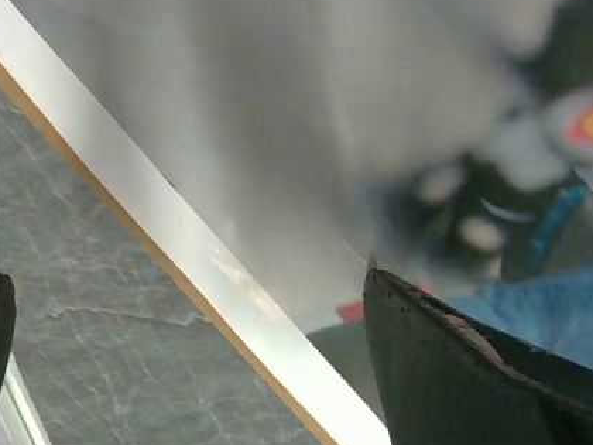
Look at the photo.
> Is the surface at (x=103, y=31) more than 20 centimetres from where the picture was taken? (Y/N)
N
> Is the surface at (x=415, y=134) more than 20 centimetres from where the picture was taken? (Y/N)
N
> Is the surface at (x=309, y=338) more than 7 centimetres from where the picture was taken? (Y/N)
Y
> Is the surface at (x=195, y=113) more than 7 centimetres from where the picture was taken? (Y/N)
Y
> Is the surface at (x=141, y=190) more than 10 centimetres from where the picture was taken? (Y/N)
Y
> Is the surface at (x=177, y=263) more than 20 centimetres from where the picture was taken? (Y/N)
N
